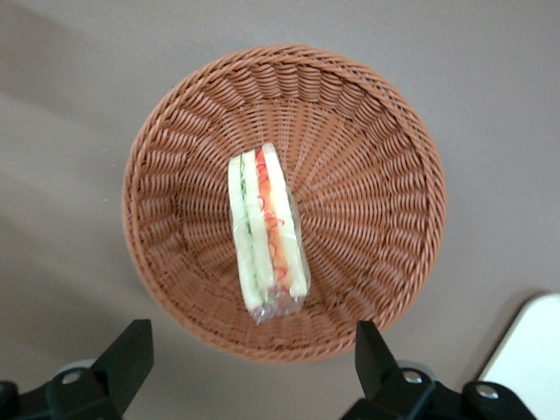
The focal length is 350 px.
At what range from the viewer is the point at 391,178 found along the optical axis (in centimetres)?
34.6

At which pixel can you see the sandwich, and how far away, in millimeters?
[267,232], 274 millimeters

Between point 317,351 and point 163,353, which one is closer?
point 317,351

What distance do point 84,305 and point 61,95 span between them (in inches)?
9.03

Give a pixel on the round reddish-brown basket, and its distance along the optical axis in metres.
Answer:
(369,201), 0.351 metres

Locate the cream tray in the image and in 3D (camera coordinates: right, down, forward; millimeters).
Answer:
(534,354), at (291, 165, 389)

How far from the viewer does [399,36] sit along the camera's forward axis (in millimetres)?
336

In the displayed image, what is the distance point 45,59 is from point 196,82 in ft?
0.576

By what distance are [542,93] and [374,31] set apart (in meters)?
0.179

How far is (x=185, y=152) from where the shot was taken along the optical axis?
0.344 meters

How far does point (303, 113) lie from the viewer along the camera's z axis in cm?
33.9

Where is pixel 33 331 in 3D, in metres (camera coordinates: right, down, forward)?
(-0.288, 0.142, 0.401)

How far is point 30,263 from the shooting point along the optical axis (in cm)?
38.6

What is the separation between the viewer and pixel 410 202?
0.329 m

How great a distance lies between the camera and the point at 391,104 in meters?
0.291

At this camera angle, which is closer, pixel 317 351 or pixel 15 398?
pixel 15 398

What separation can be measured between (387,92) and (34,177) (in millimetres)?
367

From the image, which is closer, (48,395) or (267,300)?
(48,395)

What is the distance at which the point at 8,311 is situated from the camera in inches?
15.63

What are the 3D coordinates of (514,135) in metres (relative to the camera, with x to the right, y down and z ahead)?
(0.239, -0.076, 0.350)
